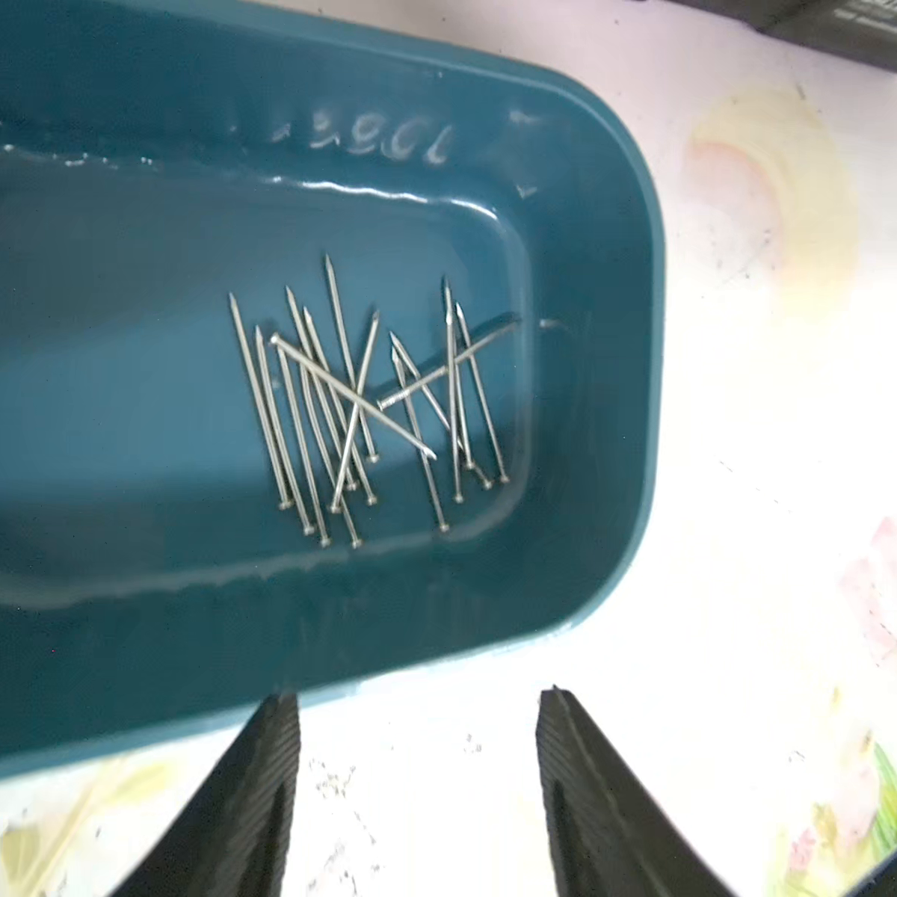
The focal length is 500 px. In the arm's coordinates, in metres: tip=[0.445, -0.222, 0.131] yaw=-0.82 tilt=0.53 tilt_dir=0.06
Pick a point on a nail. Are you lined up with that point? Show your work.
Nail: at (285, 502)
Where the gripper would land: (321, 556)
Gap right in the picture: about -0.013 m
Gap up in the picture: about 0.021 m
Picture right, in the arm's axes = (cos(yaw), sin(yaw)) = (cos(-0.82), sin(-0.82)) = (0.682, -0.731)
Picture up, in the arm's axes = (-sin(yaw), cos(yaw)) = (0.731, 0.682)
Move = gap right * picture right + gap up * picture up = -0.013 * (0.682, -0.731) + 0.021 * (0.731, 0.682) = (0.006, 0.024) m
Target = tip + move = (0.445, -0.222) + (0.006, 0.024) = (0.451, -0.198) m
Length of the move = sqrt(0.006^2 + 0.024^2) = 0.025 m
Lined up (within 0.02 m)? 0.025 >= 0.02, so no
